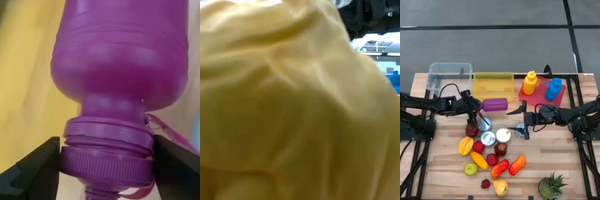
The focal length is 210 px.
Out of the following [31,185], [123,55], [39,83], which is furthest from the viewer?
[39,83]

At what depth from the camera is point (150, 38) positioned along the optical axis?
0.094 meters

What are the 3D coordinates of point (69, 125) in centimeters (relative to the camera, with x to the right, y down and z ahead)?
(-1.4, 1.2, 9.5)

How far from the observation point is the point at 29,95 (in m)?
0.261

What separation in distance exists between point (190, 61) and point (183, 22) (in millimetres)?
112

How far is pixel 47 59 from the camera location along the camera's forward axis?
270 millimetres

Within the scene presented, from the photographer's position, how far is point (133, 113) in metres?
0.096

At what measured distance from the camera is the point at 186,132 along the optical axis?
0.625 ft

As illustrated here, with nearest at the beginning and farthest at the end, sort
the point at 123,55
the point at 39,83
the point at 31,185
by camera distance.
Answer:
the point at 31,185, the point at 123,55, the point at 39,83

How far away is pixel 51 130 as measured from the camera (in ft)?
0.774

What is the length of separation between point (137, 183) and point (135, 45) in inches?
2.24

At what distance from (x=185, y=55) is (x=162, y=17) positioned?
0.068 ft

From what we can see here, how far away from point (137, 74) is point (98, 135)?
0.031 m

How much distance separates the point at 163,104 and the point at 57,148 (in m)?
0.055

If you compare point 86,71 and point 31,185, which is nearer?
point 31,185

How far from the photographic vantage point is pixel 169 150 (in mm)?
88

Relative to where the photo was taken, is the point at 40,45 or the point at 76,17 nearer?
the point at 76,17

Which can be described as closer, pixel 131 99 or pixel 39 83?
pixel 131 99

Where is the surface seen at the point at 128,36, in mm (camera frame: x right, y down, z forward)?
(12, -27, 93)

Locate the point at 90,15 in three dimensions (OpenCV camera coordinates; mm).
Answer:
(-5, -39, 99)

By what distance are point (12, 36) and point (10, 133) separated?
5.61 inches

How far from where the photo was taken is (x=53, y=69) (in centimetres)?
10.6

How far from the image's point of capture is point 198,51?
211 millimetres
